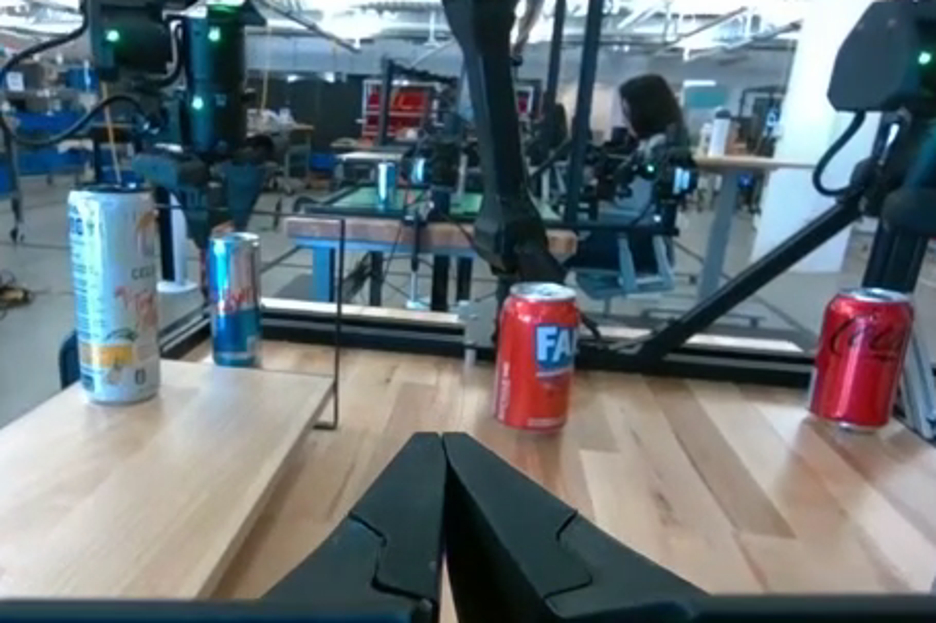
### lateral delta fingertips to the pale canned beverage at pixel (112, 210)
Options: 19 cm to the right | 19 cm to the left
19 cm to the left

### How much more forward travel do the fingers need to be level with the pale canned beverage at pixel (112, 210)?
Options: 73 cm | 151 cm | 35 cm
35 cm

